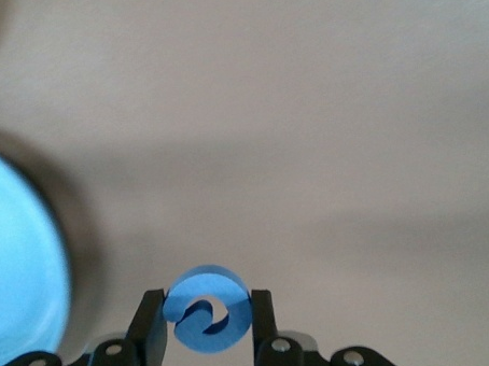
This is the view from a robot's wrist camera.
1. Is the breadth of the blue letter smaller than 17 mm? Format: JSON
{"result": false}
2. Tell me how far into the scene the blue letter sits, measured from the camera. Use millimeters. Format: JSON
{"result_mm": 148}
